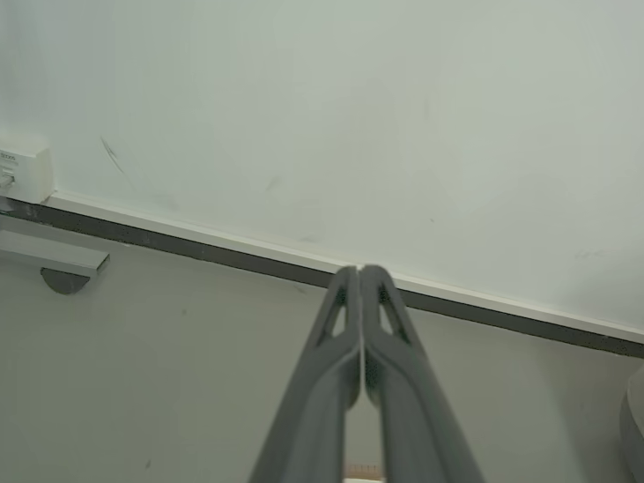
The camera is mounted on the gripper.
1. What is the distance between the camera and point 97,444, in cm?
52.1cm
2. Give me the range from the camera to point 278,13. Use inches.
22.2in
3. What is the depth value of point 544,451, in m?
0.626m
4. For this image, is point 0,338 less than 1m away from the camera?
yep
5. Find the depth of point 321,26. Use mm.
568mm
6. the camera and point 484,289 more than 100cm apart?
nope
